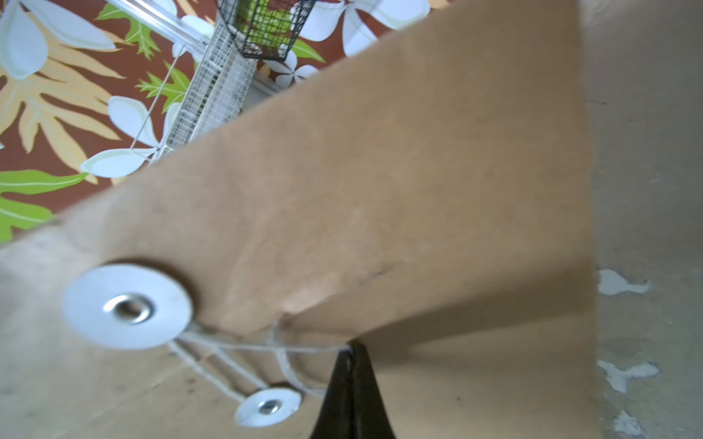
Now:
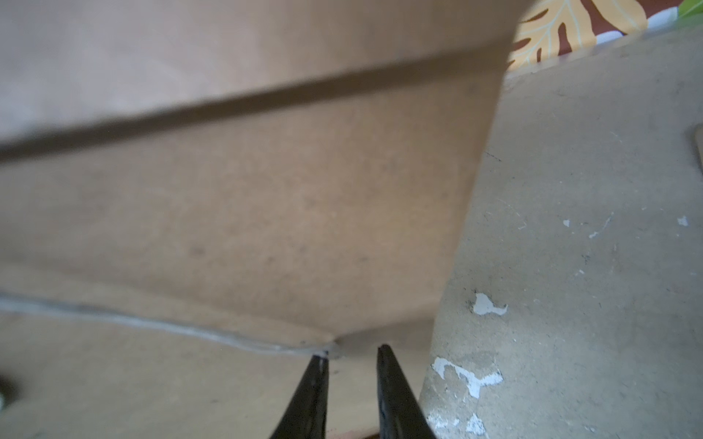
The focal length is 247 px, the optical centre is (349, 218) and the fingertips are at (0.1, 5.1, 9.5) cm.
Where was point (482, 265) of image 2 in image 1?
[602, 235]
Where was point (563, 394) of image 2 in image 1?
out of view
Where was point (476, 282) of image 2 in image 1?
[597, 258]
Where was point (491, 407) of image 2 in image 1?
[647, 404]
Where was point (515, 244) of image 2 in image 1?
[648, 204]
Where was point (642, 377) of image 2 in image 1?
out of view
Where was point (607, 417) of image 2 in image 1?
out of view
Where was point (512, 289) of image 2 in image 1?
[653, 260]
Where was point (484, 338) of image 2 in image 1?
[622, 322]
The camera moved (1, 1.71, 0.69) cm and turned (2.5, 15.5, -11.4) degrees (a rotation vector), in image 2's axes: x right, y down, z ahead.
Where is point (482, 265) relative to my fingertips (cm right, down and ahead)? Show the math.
Same point in image 1: (602, 235)
Lens distortion: small, but non-square pixels can throw off triangulation
Depth ≈ 27.1 cm
Right of the camera ≈ 14.6 cm
Down from the camera ≈ 4.8 cm
Offset = (right, down, depth) − fingertips = (14.6, 4.8, 27.1) − (0.1, 5.1, 9.5) = (14.5, -0.3, 17.6) cm
Would the fingertips close on that exact spot? no
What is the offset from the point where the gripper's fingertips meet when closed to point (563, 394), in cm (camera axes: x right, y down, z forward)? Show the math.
Same point in image 1: out of view, so can't triangulate
Depth ≈ 19.4 cm
Right of the camera ≈ 16.9 cm
Down from the camera ≈ 13.0 cm
Offset = (right, down, depth) − fingertips = (16.9, 13.0, 19.4) − (0.1, 5.1, 9.5) = (16.8, 7.9, 9.9) cm
Would the fingertips close on that exact spot? no
